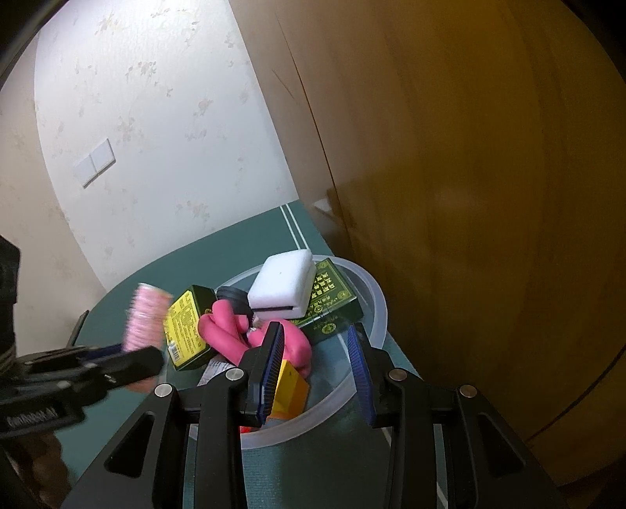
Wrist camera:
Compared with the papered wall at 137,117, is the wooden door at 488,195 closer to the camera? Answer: Yes
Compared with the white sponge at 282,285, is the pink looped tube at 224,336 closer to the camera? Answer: Yes
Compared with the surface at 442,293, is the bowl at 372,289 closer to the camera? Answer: No
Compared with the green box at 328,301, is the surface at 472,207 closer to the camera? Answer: Yes
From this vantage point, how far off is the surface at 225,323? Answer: 18.1 cm
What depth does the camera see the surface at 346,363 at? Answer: 18.9 cm
